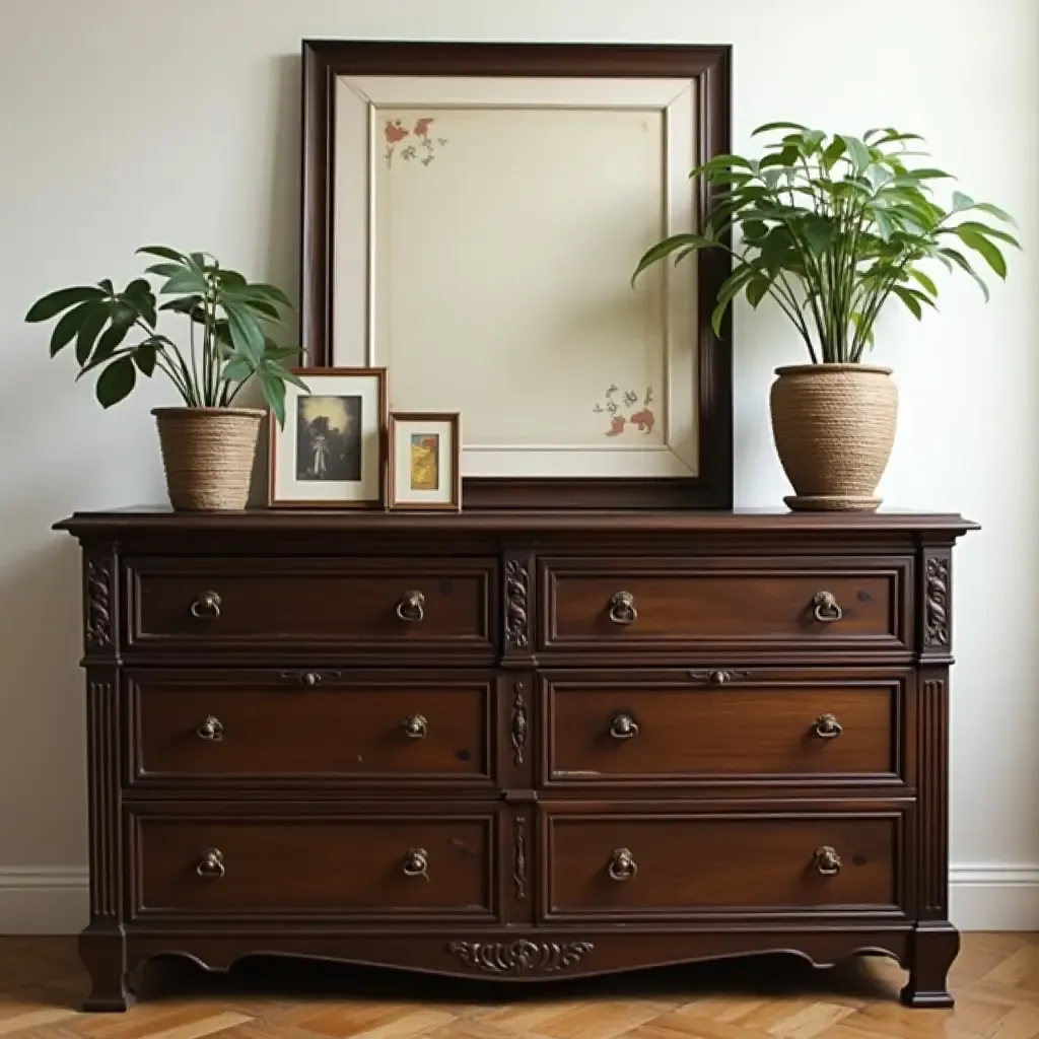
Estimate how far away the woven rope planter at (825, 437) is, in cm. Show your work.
Edges: (833, 364), (833, 510)
Physical size ≈ 28.2 cm
Apparent size = 510 − 364 = 146 px
Focal length ≈ 1230 px
Distance from the camera = focal length × physical size / apparent size = 1230 × 28.2 / 146 = 237.6 cm
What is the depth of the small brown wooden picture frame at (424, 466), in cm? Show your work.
Edges: (424, 413), (424, 508)
Physical size ≈ 18.8 cm
Apparent size = 508 − 413 = 95 px
Distance from the camera = focal length × physical size / apparent size = 1230 × 18.8 / 95 = 243.4 cm
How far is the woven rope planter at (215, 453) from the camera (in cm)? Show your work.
Edges: (152, 412), (265, 412)
Physical size ≈ 21.6 cm
Apparent size = 265 − 152 = 113 px
Distance from the camera = focal length × physical size / apparent size = 1230 × 21.6 / 113 = 235.1 cm
